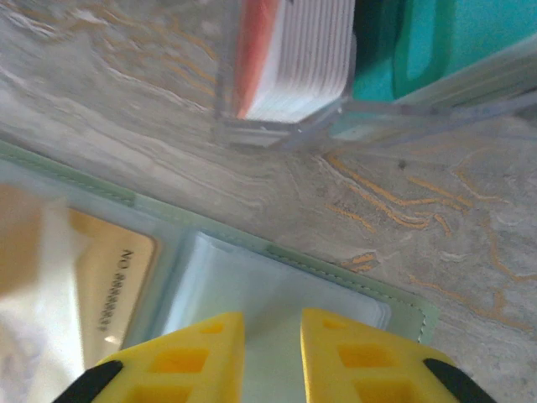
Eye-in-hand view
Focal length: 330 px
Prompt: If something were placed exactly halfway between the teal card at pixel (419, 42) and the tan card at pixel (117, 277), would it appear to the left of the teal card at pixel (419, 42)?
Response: Yes.

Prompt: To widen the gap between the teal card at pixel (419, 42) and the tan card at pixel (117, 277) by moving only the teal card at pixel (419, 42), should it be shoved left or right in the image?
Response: Right.

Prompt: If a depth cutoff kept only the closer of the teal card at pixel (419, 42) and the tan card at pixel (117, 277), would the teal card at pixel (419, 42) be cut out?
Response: No.

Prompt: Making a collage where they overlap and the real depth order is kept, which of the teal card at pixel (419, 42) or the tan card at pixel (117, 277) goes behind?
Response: The tan card.

